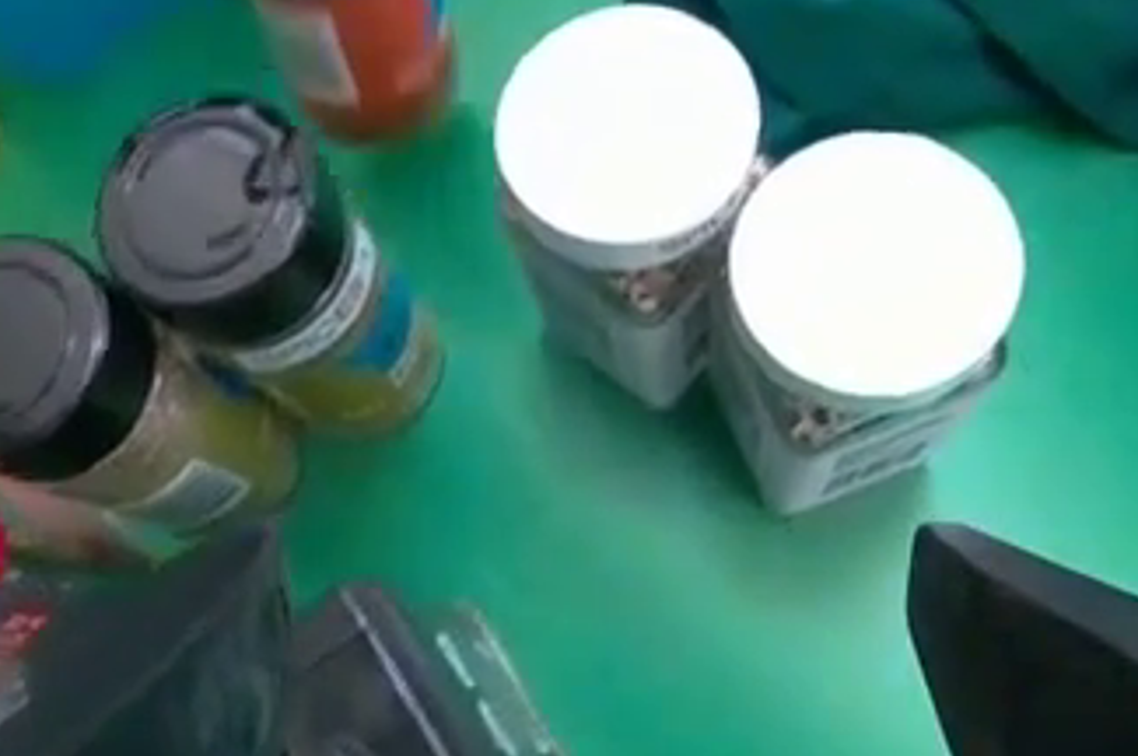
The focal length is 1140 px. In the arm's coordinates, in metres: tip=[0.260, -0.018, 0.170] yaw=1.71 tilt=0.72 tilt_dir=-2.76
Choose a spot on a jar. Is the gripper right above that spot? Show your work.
Jar: at (632, 169)
Going straight down, the gripper lands at: (691, 683)
Offset right in the picture ≈ 0.000 m
Offset up in the picture ≈ 0.078 m
Picture right, in the arm's axes = (cos(yaw), sin(yaw)) = (cos(1.71), sin(1.71)) = (-0.139, 0.990)
Picture up, in the arm's axes = (-sin(yaw), cos(yaw)) = (-0.990, -0.139)
Move = offset right × picture right + offset up × picture up = 0.000 × (-0.139, 0.990) + 0.078 × (-0.990, -0.139) = (-0.077, -0.011) m
Goal = tip + move = (0.260, -0.018) + (-0.077, -0.011) = (0.183, -0.029) m
Length of the move = √((-0.077)² + (-0.011)²) = 0.078 m
Lined up (within 0.02 m)? 0.078 ≥ 0.02, so no
